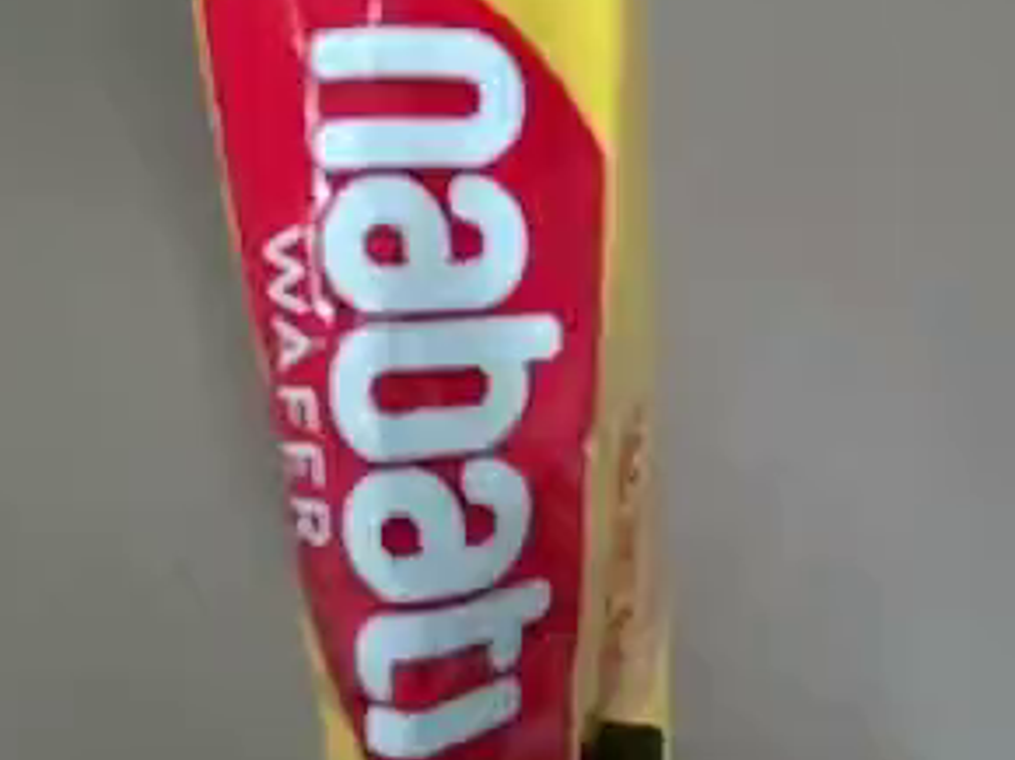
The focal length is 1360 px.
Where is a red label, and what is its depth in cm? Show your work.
Pixel: (411, 159)
Edges: (280, 454), (594, 402)
Size in the image = sqrt((594 - 280)**2 + (454 - 402)**2) = 318 px
Real size ~ 2.1 cm
Distance = focal length * real size / size in the image = 1360 * 2.1 / 318 = 9.0 cm
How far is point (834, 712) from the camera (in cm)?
34.4
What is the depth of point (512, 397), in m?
0.090
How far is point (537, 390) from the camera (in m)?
0.090
